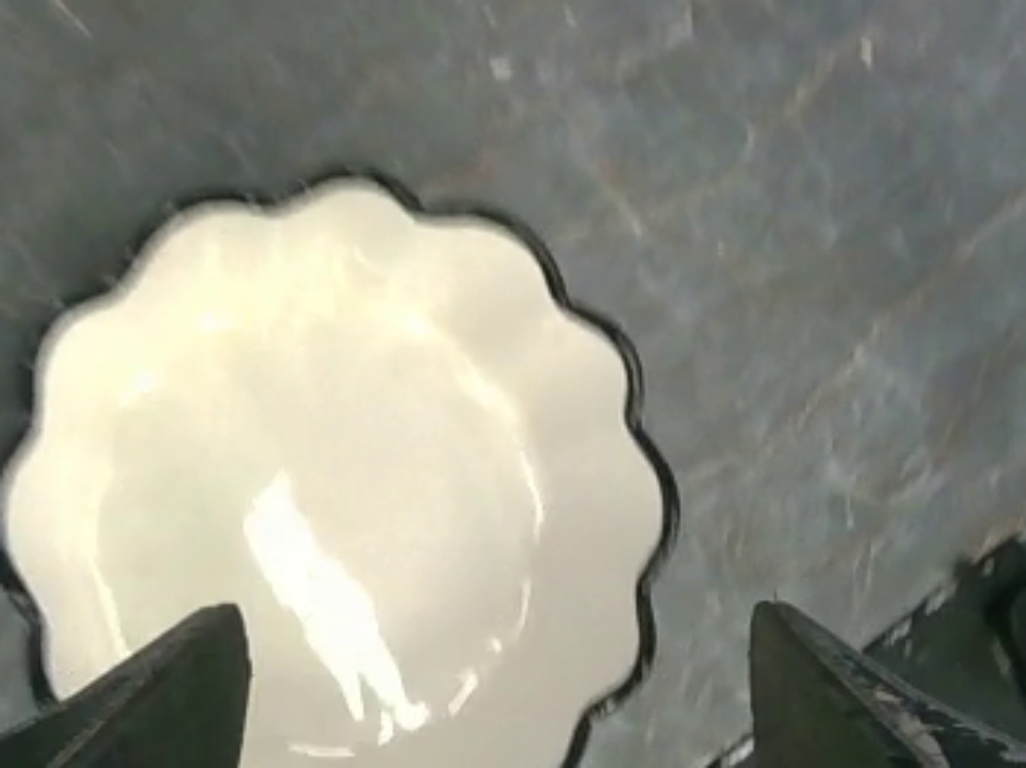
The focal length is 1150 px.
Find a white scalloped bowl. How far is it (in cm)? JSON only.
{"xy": [335, 414], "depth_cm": 27.3}
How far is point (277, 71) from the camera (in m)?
0.278
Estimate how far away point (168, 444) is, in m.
0.252
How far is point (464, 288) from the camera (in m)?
0.261
